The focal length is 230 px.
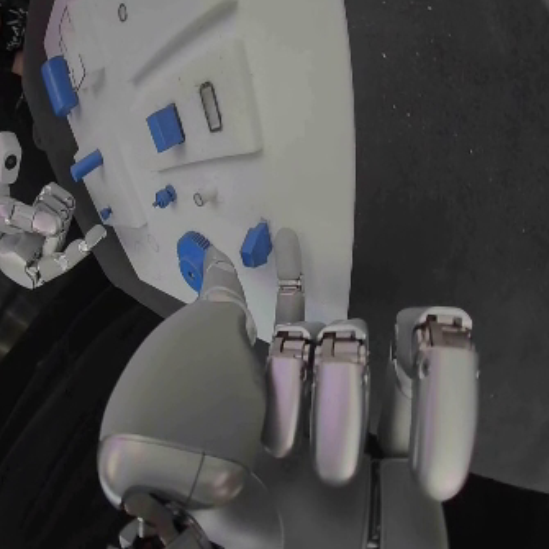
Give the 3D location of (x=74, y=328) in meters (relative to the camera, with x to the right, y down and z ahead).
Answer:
(-1.093, 0.215, 0.895)

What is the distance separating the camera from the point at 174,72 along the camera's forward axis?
0.376 feet

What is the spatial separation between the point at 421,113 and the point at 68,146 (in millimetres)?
521

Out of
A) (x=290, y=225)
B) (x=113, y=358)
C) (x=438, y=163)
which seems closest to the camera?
(x=438, y=163)

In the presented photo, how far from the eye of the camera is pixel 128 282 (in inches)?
18.69

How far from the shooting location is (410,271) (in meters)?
0.124

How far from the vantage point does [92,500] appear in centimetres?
44.6

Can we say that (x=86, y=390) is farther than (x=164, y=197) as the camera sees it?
Yes

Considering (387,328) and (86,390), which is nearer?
(387,328)

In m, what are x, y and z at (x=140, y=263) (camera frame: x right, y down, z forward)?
(-0.228, -0.020, 0.338)

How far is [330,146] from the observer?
109 mm

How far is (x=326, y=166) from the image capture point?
11.5cm

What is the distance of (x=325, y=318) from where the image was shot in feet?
0.582

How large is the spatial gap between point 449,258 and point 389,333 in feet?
0.214

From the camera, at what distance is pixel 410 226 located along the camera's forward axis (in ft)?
0.365

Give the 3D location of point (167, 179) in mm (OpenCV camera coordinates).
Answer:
(-97, -73, 187)

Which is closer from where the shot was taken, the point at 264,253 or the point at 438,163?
the point at 438,163

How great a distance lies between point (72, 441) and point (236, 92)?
109.0cm

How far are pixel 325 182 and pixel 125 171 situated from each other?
21.8 centimetres

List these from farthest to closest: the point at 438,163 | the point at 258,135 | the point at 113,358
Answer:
the point at 113,358
the point at 258,135
the point at 438,163

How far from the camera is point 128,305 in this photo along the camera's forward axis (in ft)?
3.472

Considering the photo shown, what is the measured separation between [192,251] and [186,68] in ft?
0.421

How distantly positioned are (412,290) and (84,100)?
368mm
